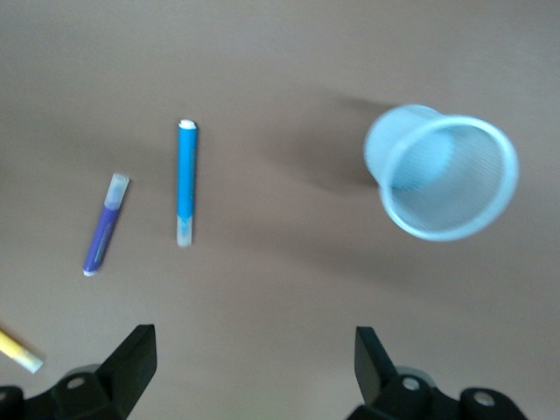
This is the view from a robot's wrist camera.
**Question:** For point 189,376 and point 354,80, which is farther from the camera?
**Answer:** point 189,376

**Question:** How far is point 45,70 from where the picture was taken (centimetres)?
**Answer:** 30.5

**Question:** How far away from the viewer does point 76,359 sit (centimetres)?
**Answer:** 45.4

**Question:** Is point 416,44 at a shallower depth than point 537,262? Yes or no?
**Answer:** Yes.

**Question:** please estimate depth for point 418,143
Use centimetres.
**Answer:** 31.1

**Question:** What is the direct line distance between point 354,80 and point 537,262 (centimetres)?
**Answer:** 28.2

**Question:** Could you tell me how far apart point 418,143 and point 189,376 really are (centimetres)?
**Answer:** 40.9

